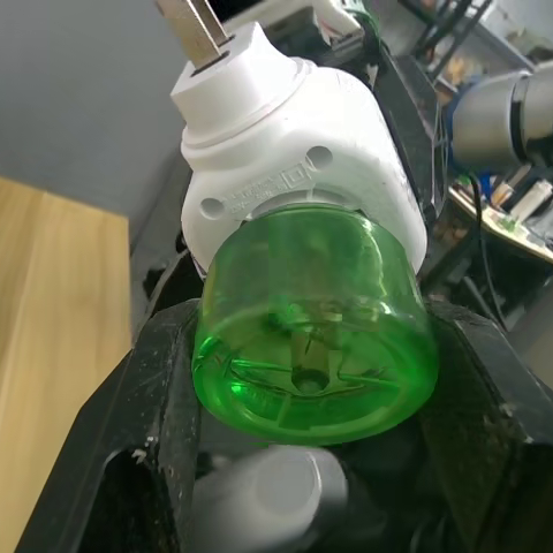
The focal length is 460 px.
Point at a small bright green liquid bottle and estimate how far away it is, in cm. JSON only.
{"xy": [316, 354], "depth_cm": 7.6}
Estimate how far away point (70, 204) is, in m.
0.555
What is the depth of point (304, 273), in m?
0.075
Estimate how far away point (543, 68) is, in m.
0.282
